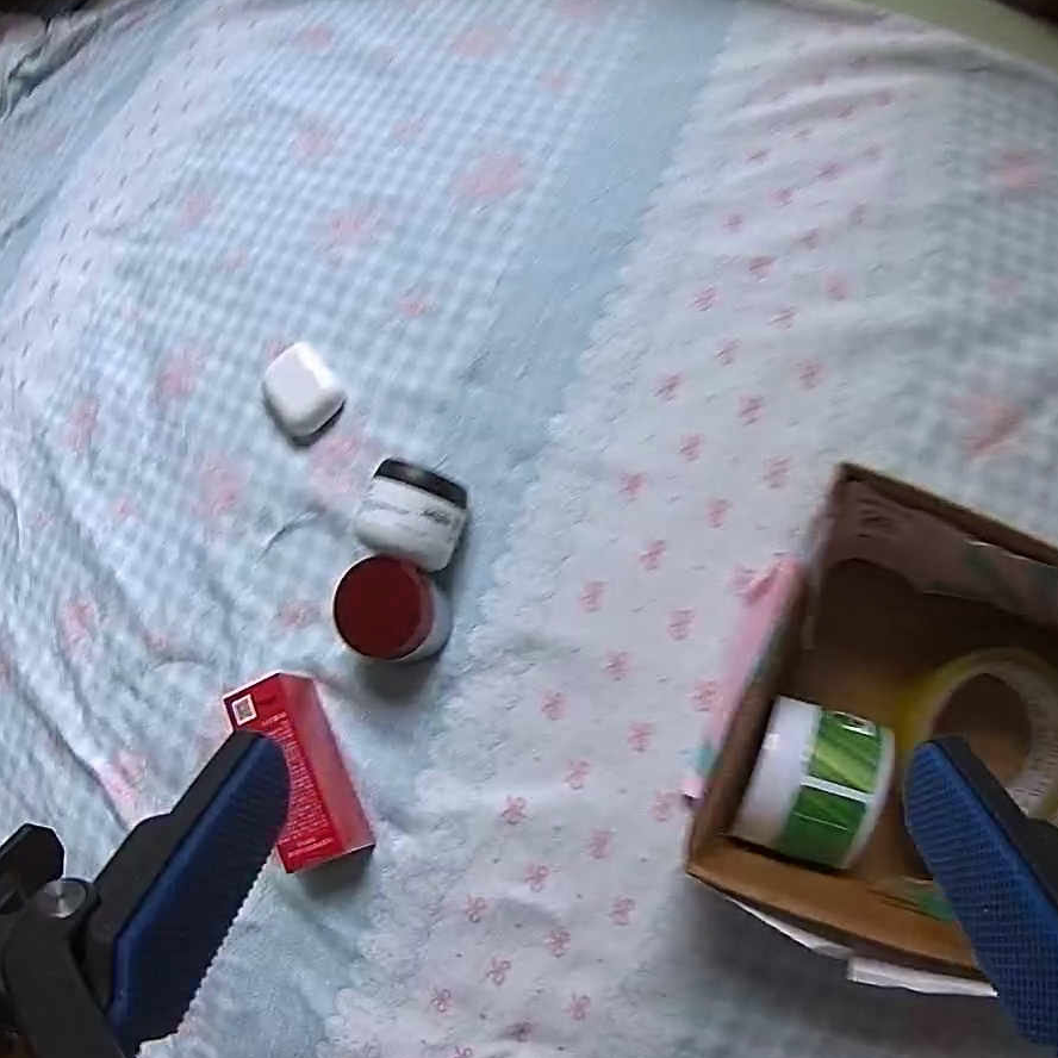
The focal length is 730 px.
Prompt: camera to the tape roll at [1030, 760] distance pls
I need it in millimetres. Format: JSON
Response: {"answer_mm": 313}

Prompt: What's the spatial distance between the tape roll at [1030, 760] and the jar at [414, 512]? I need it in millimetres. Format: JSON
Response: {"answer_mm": 342}

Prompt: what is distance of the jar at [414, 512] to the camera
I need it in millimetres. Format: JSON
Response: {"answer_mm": 360}

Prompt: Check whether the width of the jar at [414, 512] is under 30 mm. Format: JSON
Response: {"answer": false}

